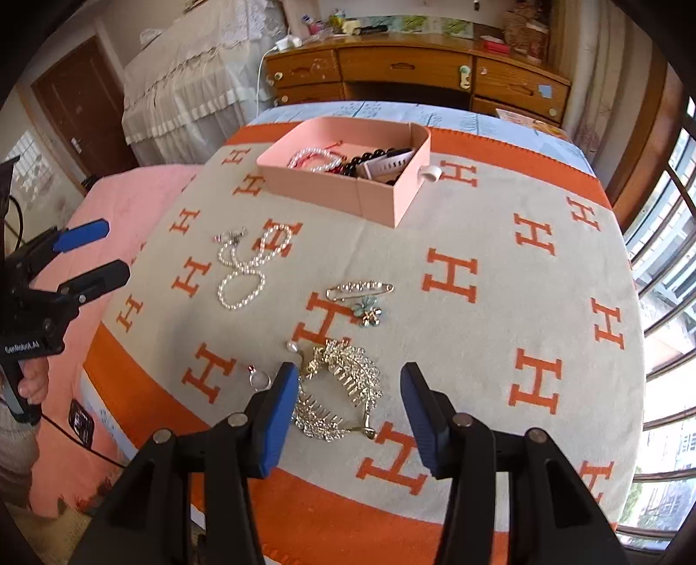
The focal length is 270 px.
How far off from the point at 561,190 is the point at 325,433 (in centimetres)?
38.4

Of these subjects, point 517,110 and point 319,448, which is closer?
point 319,448

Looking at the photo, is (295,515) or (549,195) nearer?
(295,515)

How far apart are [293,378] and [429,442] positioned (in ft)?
0.198

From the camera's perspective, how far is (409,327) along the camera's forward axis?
197 millimetres

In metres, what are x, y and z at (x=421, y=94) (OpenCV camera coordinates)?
(0.273, -0.771, 0.753)

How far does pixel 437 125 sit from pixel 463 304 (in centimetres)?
31.2

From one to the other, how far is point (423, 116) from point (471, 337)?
0.379 m

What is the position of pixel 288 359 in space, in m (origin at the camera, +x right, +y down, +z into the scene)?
(-0.047, 0.046, 0.200)

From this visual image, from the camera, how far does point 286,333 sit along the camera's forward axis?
211 millimetres

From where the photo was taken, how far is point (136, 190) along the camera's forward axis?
0.702m

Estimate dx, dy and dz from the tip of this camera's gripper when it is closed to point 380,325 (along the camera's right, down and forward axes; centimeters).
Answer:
(2.3, -1.6, 7.2)

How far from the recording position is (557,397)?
0.487 feet

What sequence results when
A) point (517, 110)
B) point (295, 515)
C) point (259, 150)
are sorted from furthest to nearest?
point (517, 110), point (259, 150), point (295, 515)

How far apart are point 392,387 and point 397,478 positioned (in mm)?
66

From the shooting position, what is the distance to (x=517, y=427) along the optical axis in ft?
0.483

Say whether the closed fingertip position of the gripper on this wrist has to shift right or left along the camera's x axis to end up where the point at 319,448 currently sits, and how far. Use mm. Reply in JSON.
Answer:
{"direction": "left", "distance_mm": 22}

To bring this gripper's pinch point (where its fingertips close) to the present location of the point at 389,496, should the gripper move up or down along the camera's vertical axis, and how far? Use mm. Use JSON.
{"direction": "down", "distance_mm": 97}

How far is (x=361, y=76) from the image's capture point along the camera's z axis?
743mm

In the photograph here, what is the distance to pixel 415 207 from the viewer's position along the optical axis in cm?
25.3

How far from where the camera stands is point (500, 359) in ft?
0.567

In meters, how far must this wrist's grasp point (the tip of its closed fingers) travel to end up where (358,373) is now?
0.047

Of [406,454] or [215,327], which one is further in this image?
[215,327]

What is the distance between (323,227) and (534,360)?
22.6 centimetres

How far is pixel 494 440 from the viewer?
0.063 meters

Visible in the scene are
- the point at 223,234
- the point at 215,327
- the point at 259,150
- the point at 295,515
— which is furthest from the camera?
the point at 259,150

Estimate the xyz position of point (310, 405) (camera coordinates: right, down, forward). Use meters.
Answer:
(-0.028, 0.076, 0.180)
